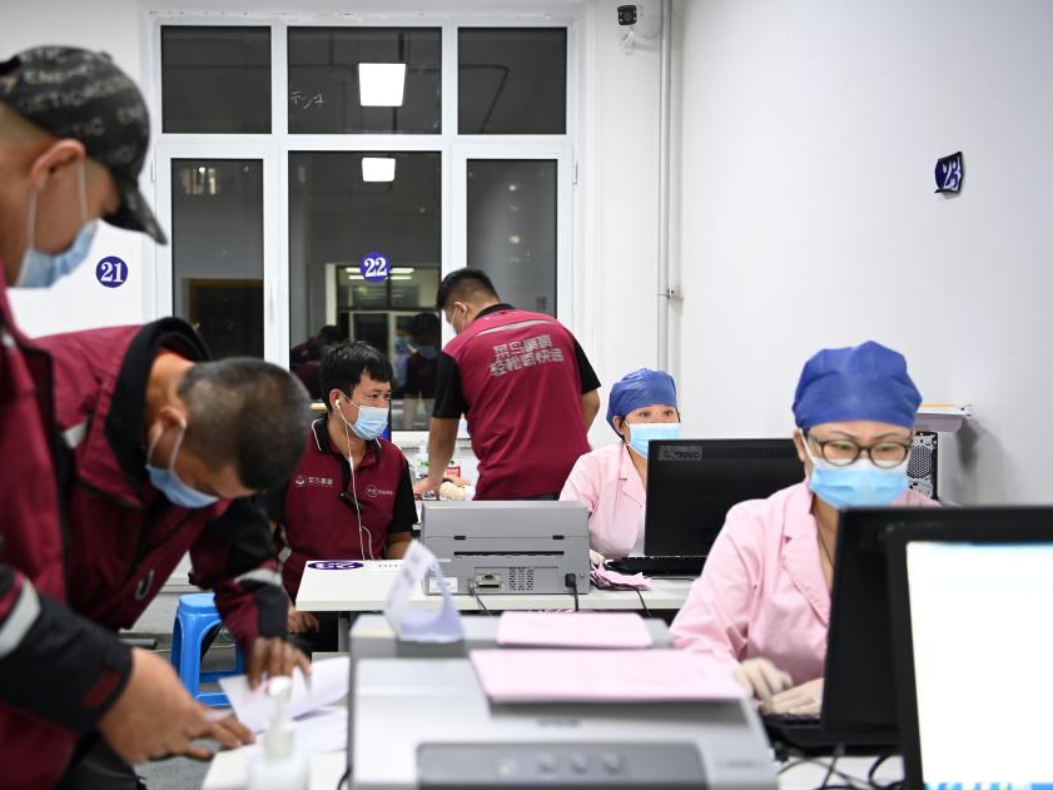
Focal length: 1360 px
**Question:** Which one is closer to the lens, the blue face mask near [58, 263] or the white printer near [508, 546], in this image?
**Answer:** blue face mask

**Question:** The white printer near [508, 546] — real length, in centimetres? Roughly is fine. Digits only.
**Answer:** 35

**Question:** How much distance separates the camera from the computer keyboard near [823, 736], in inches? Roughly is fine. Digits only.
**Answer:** 69

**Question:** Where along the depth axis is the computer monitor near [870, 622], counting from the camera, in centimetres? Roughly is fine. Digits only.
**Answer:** 171

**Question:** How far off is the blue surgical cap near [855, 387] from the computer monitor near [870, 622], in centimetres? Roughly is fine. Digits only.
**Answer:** 56

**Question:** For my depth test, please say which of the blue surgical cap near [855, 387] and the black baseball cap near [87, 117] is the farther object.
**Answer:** blue surgical cap

